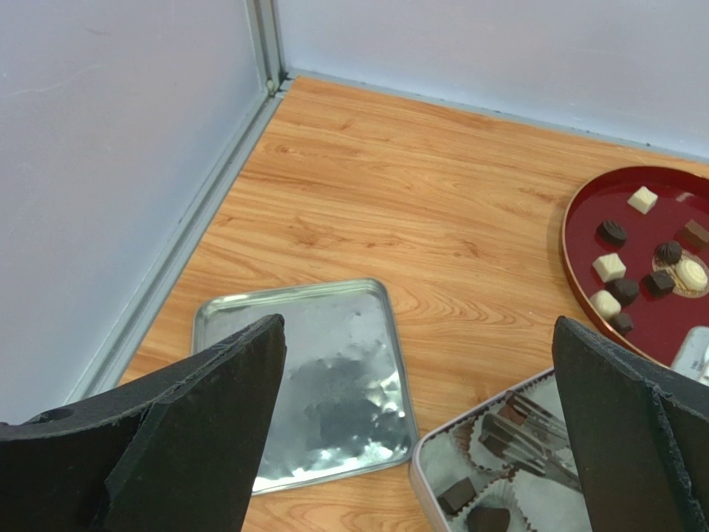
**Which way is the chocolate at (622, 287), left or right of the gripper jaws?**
Right!

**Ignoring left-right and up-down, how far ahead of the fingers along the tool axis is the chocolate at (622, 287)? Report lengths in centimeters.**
23.7 cm in the pointing direction.

